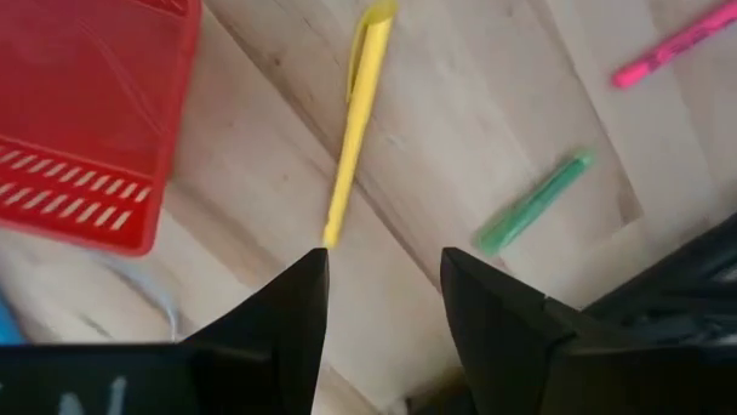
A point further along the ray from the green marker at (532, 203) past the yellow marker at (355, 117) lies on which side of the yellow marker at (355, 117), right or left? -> Left
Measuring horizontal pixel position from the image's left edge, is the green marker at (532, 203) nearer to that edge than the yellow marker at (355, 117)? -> No
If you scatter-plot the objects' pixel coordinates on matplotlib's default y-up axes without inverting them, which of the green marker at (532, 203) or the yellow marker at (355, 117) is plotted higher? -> The green marker
